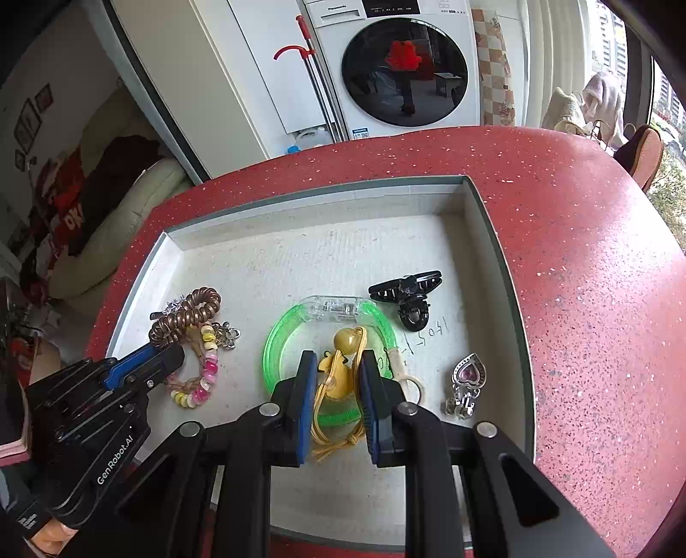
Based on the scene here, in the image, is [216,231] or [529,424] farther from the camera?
[216,231]

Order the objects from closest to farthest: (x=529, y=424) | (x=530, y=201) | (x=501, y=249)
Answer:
(x=529, y=424) < (x=501, y=249) < (x=530, y=201)

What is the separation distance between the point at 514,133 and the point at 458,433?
0.353 m

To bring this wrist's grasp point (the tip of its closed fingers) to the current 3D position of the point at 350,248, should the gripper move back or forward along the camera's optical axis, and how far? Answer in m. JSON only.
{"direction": "forward", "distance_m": 0.061}

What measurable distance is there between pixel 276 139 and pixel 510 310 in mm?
1064

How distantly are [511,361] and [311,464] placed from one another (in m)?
0.113

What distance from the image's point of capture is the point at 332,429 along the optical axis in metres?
0.125

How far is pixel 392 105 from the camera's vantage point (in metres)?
0.852

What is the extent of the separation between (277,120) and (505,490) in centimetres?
122.2

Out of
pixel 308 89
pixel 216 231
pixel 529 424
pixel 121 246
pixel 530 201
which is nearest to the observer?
pixel 529 424

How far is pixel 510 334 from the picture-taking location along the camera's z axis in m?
0.104

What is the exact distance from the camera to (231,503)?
0.040 meters

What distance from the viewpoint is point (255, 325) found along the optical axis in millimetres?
175

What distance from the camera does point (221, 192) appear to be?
31.5cm

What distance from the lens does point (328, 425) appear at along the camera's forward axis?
12.0 cm

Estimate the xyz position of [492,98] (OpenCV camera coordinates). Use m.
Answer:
(0.683, -0.844, 0.757)

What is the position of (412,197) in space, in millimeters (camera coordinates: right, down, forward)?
(56, -70, 179)

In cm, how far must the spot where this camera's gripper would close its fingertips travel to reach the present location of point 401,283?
5.6

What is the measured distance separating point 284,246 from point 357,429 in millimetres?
151

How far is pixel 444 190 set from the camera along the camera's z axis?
168mm

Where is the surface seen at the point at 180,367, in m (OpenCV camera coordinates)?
(-0.119, 0.057, 0.172)

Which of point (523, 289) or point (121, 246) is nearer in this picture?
point (523, 289)

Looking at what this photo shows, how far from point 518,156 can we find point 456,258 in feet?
0.591

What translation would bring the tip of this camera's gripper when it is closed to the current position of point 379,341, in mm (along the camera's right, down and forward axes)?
(23, -10, 12)

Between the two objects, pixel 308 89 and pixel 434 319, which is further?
pixel 308 89

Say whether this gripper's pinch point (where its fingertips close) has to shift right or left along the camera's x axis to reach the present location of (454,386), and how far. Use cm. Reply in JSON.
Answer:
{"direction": "right", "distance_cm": 5.8}

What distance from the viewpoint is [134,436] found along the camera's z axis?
0.089 meters
